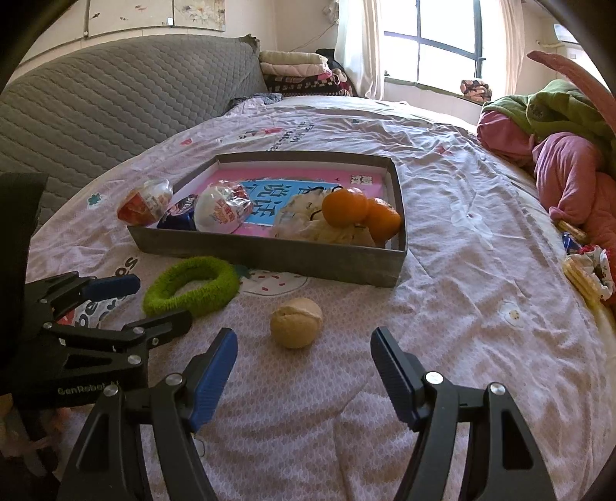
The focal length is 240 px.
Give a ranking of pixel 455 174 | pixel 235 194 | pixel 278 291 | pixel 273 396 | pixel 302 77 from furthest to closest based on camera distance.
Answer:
pixel 302 77 > pixel 455 174 > pixel 235 194 > pixel 278 291 > pixel 273 396

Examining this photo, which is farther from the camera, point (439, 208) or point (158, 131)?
point (158, 131)

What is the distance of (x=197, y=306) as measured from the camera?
0.16 meters

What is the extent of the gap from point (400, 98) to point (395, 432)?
289.5 centimetres

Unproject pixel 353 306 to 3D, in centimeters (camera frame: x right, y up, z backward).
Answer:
(3.5, -2.7, -17.0)

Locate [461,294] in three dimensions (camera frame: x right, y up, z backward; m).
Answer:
(0.132, -0.021, -0.169)

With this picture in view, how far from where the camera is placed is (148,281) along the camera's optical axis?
201 mm

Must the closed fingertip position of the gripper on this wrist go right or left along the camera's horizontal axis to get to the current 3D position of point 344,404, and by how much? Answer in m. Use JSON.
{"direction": "right", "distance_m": 0.021}

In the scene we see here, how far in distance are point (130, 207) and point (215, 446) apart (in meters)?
0.24

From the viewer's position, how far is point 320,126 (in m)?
0.55

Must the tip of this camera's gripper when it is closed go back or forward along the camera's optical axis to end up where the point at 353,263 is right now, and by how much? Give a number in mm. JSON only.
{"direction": "forward", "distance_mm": 49}

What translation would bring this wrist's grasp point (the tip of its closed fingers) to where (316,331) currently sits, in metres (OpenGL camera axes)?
(0.005, 0.000, -0.007)

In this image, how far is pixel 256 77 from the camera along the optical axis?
1271 mm

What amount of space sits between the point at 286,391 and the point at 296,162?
13.14 inches

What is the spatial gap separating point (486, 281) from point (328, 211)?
16.5cm

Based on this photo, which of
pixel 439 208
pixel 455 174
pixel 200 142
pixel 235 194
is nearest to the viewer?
pixel 235 194

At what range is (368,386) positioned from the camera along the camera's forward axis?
4.85 inches

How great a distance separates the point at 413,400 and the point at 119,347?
0.14 m

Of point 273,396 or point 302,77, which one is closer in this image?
point 273,396

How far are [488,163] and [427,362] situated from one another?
0.54 meters

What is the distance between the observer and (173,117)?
74.8cm

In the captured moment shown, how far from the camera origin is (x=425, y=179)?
1.101ft

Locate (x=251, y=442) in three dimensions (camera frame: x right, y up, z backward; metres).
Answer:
(-0.030, -0.095, -0.103)

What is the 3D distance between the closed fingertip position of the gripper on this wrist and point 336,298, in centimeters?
5.5

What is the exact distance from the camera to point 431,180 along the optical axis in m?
0.33

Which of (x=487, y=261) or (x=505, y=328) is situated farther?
(x=487, y=261)

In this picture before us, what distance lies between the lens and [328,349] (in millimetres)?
144
